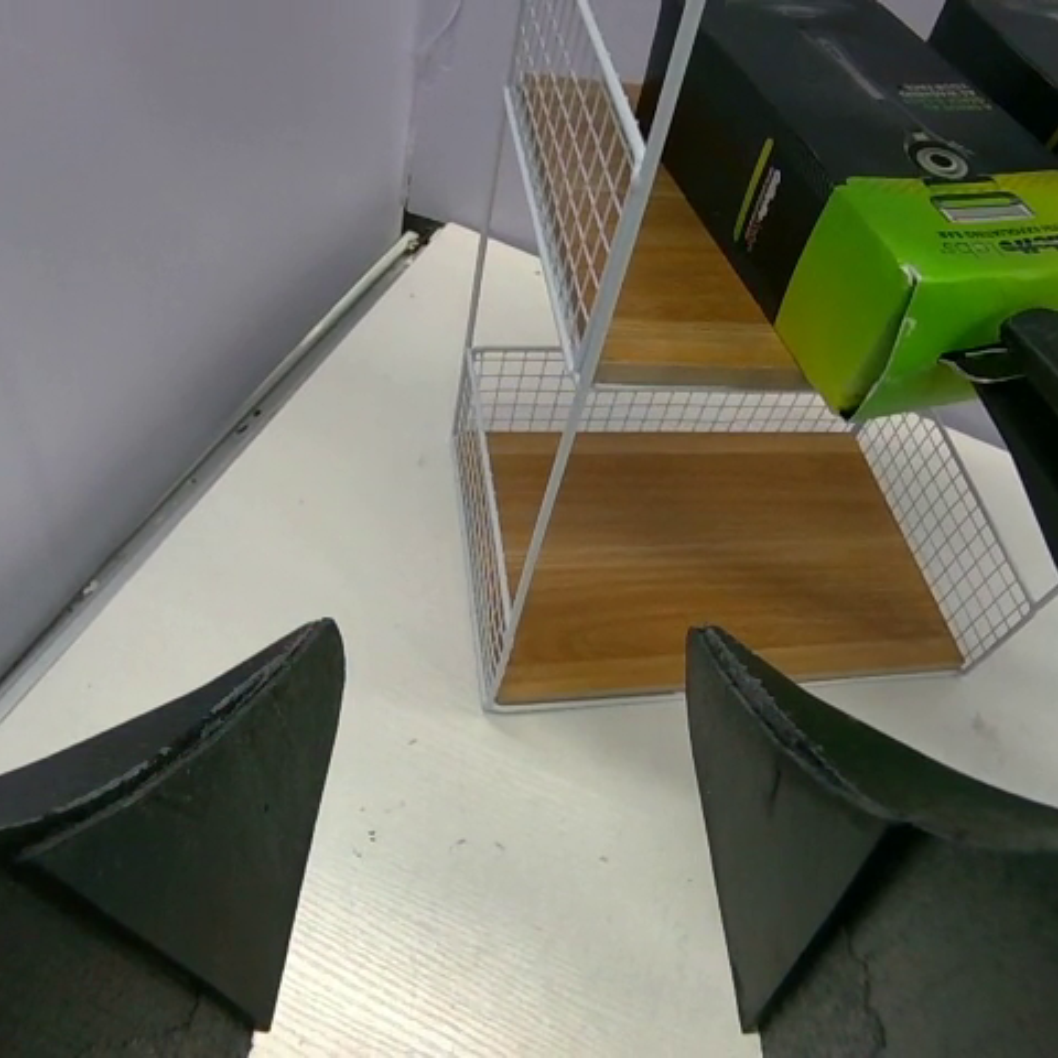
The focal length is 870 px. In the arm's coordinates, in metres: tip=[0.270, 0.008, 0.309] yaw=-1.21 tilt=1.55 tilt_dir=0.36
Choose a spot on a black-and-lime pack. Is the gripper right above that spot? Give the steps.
Black-and-lime pack: pixel (876, 199)
Spot straight below the gripper: (411, 985)
Offset right in the picture: about 0.101 m
Offset up in the picture: about 0.159 m
Picture right, in the arm's axes = (cos(yaw), sin(yaw)) = (cos(-1.21), sin(-1.21)) = (0.353, -0.936)
Picture up, in the arm's axes = (-sin(yaw), cos(yaw)) = (0.936, 0.353)
Move = offset right * picture right + offset up * picture up = 0.101 * (0.353, -0.936) + 0.159 * (0.936, 0.353) = (0.184, -0.038) m
New position = tip + move = (0.270, 0.008) + (0.184, -0.038) = (0.454, -0.030) m
Length of the move = sqrt(0.184^2 + (-0.038)^2) = 0.188 m
Lined up (within 0.02 m)? 0.188 >= 0.02, so no
